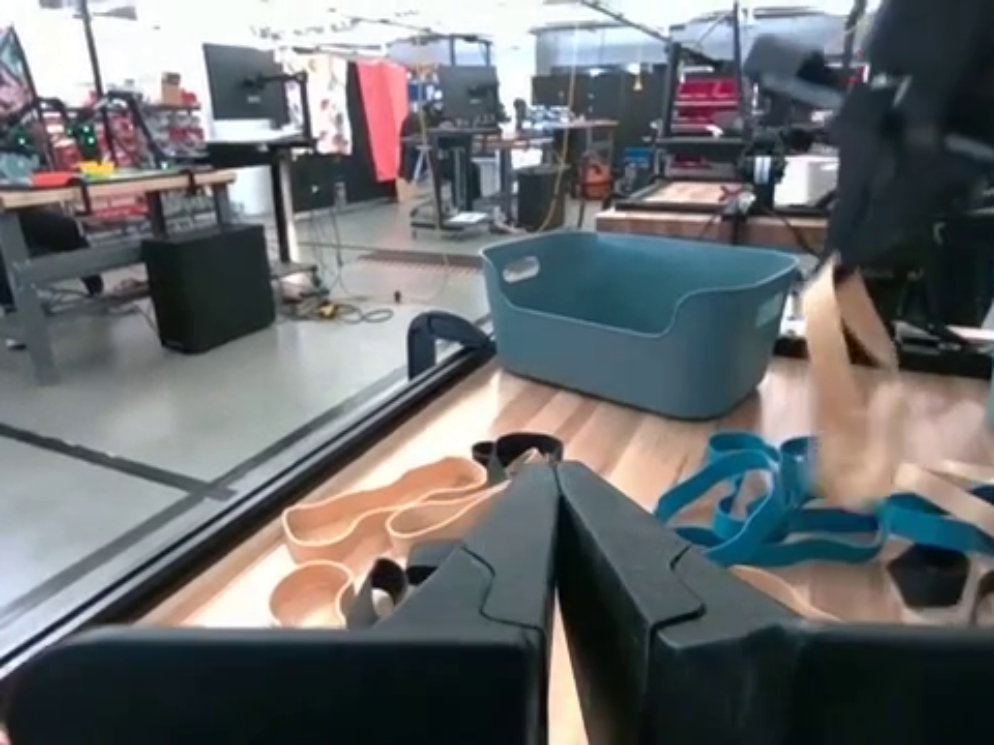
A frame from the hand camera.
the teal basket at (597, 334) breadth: 10.1 inches
